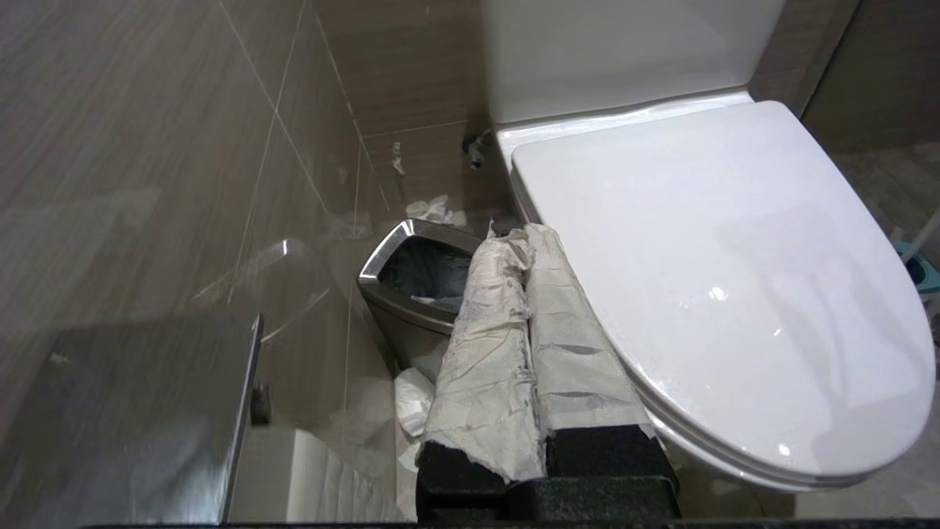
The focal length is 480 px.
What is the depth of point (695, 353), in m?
0.480
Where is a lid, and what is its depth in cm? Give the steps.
Pixel: (749, 287)
Edge pixels: (652, 121), (857, 478)
Size in the image = sqrt((857 - 652)^2 + (478 - 121)^2) = 412 px
Actual size ≈ 47.8 cm
Distance = focal length * actual size / size in the image = 480 * 47.8 / 412 = 55.7 cm
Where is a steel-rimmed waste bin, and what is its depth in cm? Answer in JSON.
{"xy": [413, 276], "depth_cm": 90.4}
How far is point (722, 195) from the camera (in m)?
0.588
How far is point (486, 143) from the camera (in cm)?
109.0
